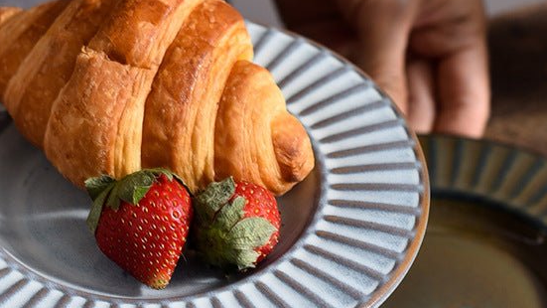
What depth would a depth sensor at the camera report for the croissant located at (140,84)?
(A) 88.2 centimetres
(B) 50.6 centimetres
B
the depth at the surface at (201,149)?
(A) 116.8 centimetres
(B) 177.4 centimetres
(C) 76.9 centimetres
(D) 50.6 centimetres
D
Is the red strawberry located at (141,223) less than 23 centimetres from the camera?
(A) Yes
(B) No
B
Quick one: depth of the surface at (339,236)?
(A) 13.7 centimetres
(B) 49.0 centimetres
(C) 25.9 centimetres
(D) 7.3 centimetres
B
